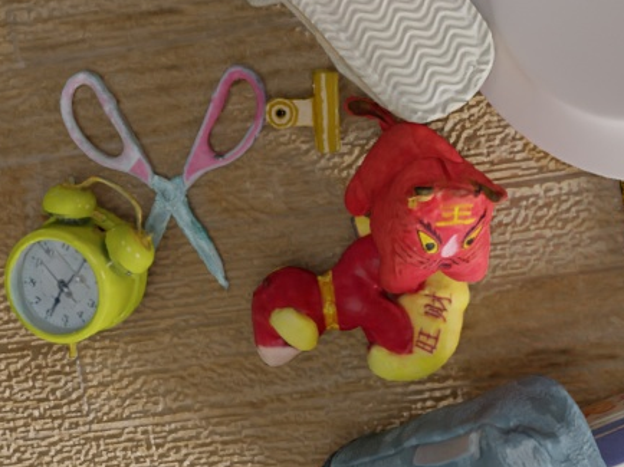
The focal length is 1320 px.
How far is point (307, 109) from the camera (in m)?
0.811
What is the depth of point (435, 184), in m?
0.746
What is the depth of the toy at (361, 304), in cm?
82.7
